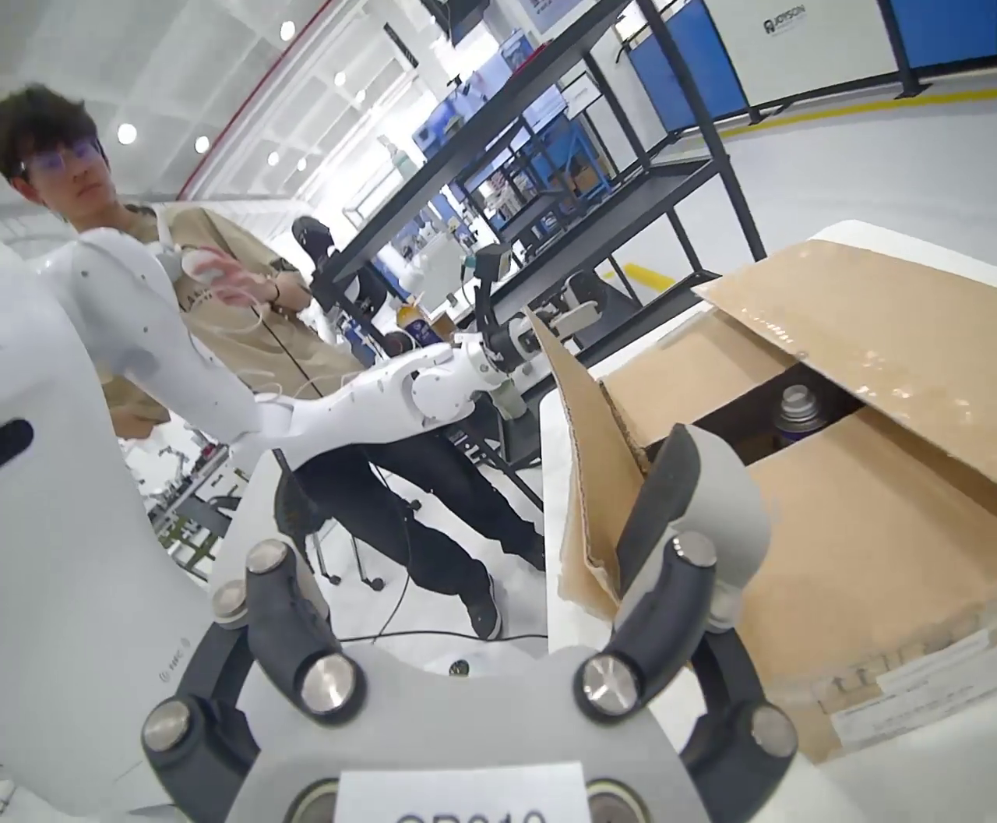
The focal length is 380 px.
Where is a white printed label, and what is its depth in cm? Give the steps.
Pixel: (514, 792)
Endpoints: (338, 792), (586, 792)
Size in the image = 586 - 338 = 248 px
Actual size ≈ 3.6 cm
Distance from the camera = focal length * actual size / size in the image = 380 * 3.6 / 248 = 5.5 cm
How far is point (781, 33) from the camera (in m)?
2.086
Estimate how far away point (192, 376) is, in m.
0.494
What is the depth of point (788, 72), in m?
2.234
